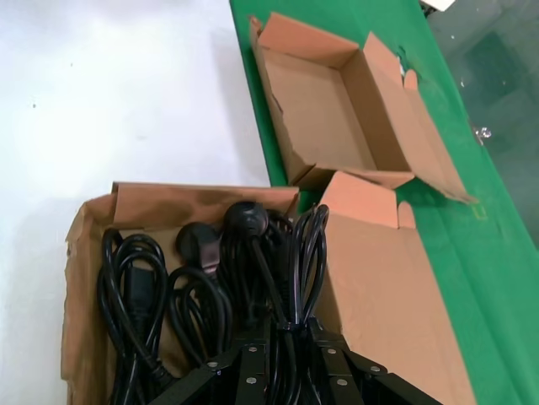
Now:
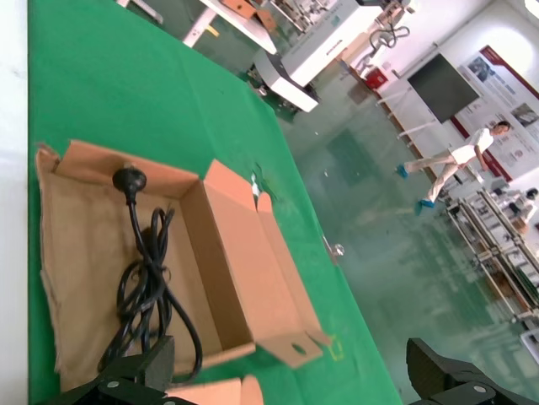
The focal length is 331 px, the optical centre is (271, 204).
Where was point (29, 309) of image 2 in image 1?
[258, 128]
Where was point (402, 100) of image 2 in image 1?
out of view
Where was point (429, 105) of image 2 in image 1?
out of view
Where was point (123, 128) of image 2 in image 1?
[291, 12]
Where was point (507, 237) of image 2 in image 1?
out of view
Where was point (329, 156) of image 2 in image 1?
[467, 65]
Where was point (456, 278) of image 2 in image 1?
out of view
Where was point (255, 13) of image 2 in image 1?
out of view
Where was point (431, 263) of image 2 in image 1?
out of view
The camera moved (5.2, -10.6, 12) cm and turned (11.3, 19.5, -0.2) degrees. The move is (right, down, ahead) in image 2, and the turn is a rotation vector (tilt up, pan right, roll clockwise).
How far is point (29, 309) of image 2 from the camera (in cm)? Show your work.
In image 1: (258, 128)
Lens distortion: small
Without the rotation = (258, 128) rotated by (-11.3, -19.5, 0.2) degrees = (141, 192)
Disparity in y = 192 - 309 = -117 px
Pixels from centre = 192 - 204 = -12 px
Depth = (focal length * move down - pixels from centre * move ahead) / disparity = (331 * (-10.6) - (-12) * 12) / (-117) = (-3508.6 - (-144)) / (-117) = -3364.6 / (-117) = 28.8 cm
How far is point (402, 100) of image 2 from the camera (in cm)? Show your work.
In image 1: out of view, so can't triangulate
Depth by eye ~ 673.5 cm
